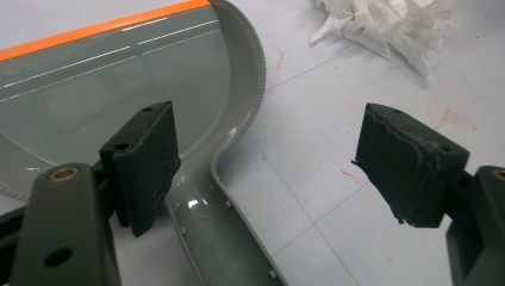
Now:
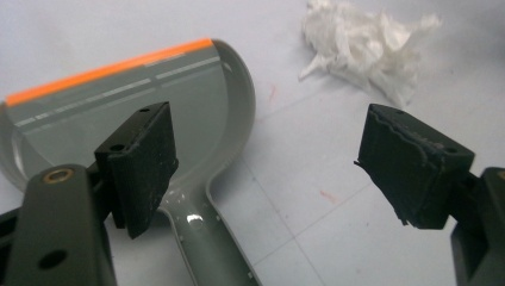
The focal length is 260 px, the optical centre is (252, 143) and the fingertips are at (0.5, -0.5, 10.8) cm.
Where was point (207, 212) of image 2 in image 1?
[214, 197]
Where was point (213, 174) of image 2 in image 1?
[218, 153]
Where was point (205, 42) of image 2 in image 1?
[200, 1]
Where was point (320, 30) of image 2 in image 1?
out of view
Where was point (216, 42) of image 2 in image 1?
[213, 2]
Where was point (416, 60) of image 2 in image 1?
[446, 17]
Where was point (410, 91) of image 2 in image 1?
[436, 55]
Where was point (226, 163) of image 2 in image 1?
[232, 141]
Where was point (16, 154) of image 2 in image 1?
out of view
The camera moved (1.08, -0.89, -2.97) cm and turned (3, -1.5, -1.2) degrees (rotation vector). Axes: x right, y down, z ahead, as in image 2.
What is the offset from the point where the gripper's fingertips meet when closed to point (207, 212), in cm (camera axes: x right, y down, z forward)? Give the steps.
In image 1: (214, 197)
Lens distortion: small
Without the rotation = (214, 197) rotated by (-3, 1.5, 1.2) degrees = (219, 210)
Shift in x = 219 − 207 = 12 px
Pixels from centre = 219 − 252 = -33 px
Depth = (focal length × move right − pixels from centre × move ahead) / shift = (260 × 1.08 − (-33) × (-2.97)) / 12 = (280.8 − 98.01) / 12 = 182.79 / 12 = 15.2 cm
Right of the camera = (x − centre x) × depth / focal length = (207 − 252) × 15.2 / 260 = -2.6 cm
Down from the camera = (y − centre y) × depth / focal length = (212 − 143) × 15.2 / 260 = 4.0 cm
From the fingertips = (right, down, depth) − fingertips = (-2.6, 4.0, 15.2) − (0.5, -0.5, 10.8) = (-3.1, 4.5, 4.4) cm
Is that point where the fingertips would close? no
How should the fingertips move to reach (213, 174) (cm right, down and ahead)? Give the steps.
In image 1: (218, 153)
Lens distortion: small
Without the rotation = (218, 153) rotated by (-3, 1.5, 1.2) degrees = (224, 166)
Shift in x = 224 − 213 = 11 px
Pixels from centre = 224 − 252 = -28 px
Depth = (focal length × move right − pixels from centre × move ahead) / shift = (260 × 1.08 − (-28) × (-2.97)) / 11 = (280.8 − 83.16) / 11 = 197.64 / 11 = 18.0 cm
Right of the camera = (x − centre x) × depth / focal length = (213 − 252) × 18.0 / 260 = -2.7 cm
Down from the camera = (y − centre y) × depth / focal length = (174 − 143) × 18.0 / 260 = 2.1 cm
From the fingertips = (right, down, depth) − fingertips = (-2.7, 2.1, 18.0) − (0.5, -0.5, 10.8) = (-3.2, 2.6, 7.2) cm
Is that point where the fingertips would close? no
